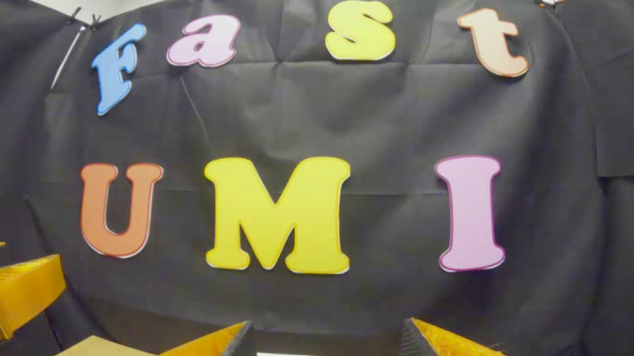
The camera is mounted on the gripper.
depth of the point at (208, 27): 0.801 m.
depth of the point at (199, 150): 0.712 m.
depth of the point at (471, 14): 0.696 m.
